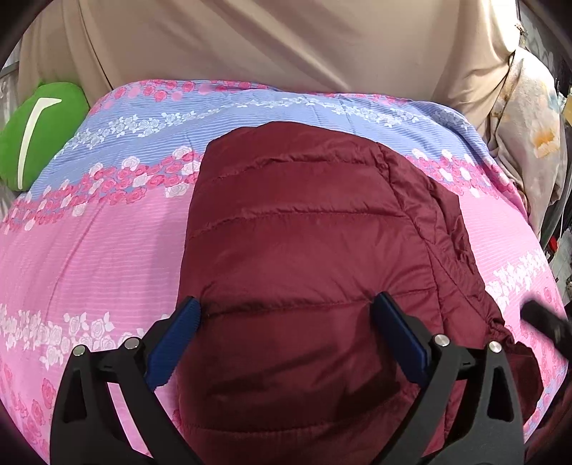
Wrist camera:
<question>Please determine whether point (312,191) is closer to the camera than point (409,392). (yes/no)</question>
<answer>no</answer>
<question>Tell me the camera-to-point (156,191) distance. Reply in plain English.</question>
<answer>Looking through the camera, point (156,191) is about 28.3 centimetres away.</answer>
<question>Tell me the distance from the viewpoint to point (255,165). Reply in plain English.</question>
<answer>The distance from the camera to point (255,165) is 17.3 centimetres.</answer>
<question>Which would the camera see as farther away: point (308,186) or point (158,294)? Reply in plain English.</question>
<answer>Between point (158,294) and point (308,186), the one that lies farther from the camera is point (158,294).</answer>
